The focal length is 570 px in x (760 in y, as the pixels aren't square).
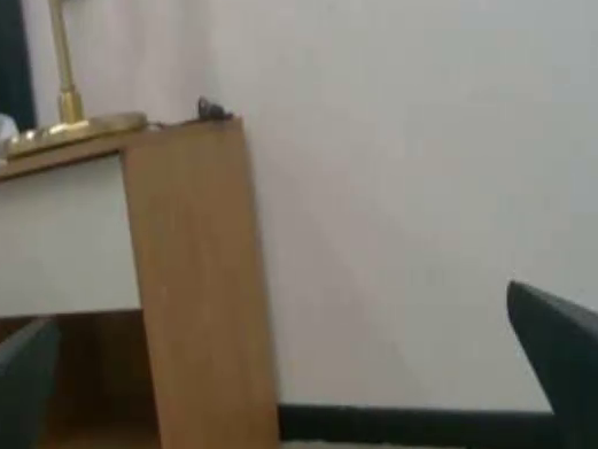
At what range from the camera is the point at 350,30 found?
0.885m

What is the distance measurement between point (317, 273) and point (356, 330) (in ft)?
0.309

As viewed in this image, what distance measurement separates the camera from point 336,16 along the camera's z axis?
35.05 inches

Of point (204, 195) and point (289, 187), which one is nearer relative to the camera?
point (204, 195)

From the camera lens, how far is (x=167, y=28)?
100.0cm

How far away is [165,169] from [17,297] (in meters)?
0.257

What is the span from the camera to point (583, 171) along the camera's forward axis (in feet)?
2.613

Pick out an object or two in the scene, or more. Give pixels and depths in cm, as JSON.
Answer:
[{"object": "nightstand", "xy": [149, 327], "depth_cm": 68.5}]

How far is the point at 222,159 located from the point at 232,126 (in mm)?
55

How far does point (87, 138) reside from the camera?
0.770 meters

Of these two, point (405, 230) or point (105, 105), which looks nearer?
point (405, 230)

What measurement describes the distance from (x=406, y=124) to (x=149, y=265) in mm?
418

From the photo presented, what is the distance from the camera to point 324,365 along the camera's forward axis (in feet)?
3.179

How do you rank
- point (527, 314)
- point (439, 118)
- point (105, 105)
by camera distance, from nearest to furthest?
point (527, 314)
point (439, 118)
point (105, 105)

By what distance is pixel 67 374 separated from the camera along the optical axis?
3.325 ft

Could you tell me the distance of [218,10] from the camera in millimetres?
961

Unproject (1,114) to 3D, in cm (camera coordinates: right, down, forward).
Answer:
(-59.6, -16.7, 108.1)

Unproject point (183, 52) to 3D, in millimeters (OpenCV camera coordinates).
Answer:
(-207, -229, 995)
